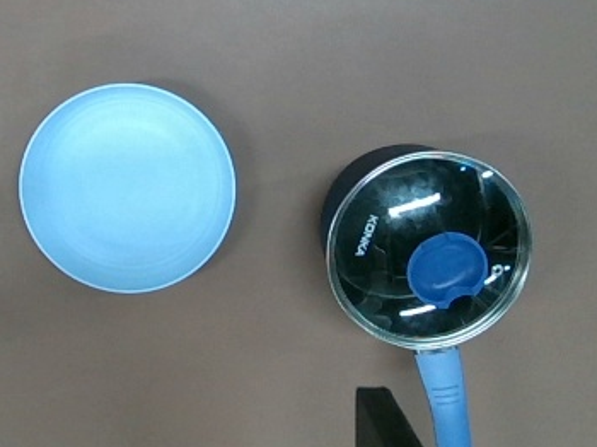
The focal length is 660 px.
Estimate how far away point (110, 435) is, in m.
0.682
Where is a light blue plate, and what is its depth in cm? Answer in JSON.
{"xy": [127, 174], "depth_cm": 63.5}
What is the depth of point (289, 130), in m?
0.627
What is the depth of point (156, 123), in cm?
62.5
